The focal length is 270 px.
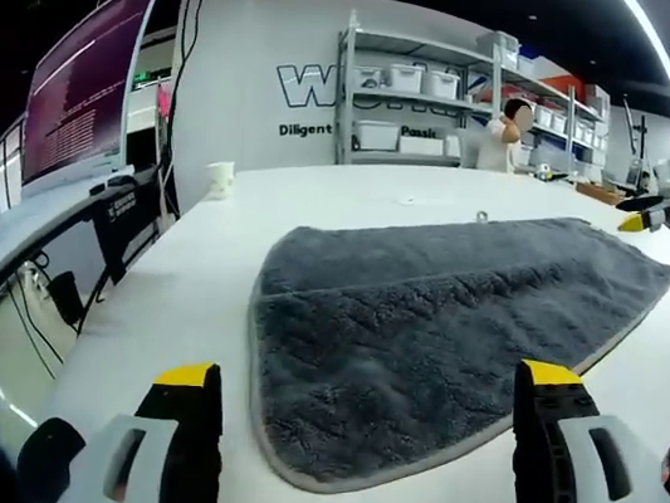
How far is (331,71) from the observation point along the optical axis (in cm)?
229.1

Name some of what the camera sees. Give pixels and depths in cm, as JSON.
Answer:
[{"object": "grey towel", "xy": [435, 332], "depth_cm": 18.5}, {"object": "white cup", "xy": [220, 179], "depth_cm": 57.6}]

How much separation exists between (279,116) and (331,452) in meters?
2.790

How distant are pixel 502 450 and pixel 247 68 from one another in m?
2.978

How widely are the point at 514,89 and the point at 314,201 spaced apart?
3834 millimetres

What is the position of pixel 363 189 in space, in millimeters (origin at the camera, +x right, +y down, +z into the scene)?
(70, -153, 642)

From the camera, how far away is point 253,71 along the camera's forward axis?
2.145m

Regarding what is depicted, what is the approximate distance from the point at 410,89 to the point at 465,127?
124.0 centimetres

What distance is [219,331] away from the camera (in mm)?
199

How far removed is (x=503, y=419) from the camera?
110 mm

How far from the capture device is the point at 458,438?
10.6cm

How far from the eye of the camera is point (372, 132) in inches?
89.43

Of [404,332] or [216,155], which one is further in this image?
[216,155]

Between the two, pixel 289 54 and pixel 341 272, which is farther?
pixel 289 54

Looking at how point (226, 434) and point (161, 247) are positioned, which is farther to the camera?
point (161, 247)

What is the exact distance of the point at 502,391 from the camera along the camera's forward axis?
12.7cm

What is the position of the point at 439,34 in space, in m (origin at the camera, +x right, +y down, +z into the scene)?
(1.149, -2.593, 2.197)

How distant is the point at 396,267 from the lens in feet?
0.908
